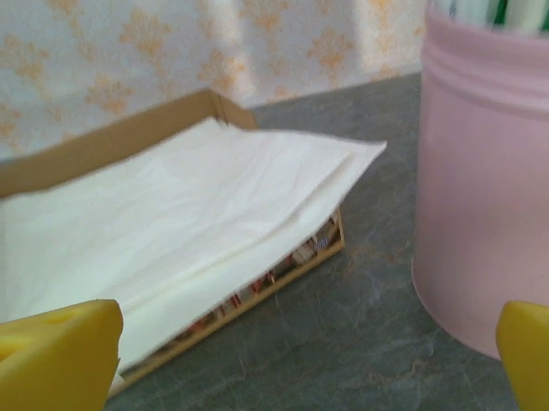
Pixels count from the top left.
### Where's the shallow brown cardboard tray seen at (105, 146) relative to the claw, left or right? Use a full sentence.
To grasp the shallow brown cardboard tray seen at (105, 146), the jaws have to slide left.

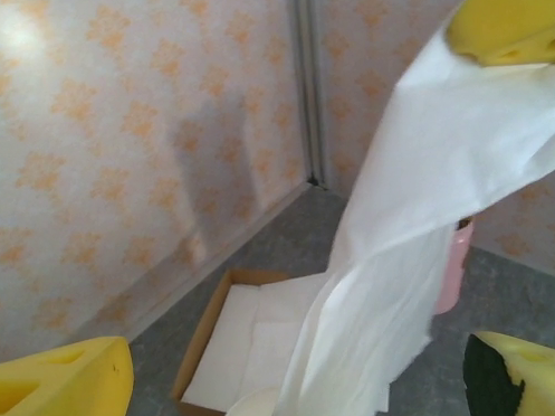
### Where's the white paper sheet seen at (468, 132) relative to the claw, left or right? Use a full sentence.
To grasp the white paper sheet seen at (468, 132), the jaws have to slide right.

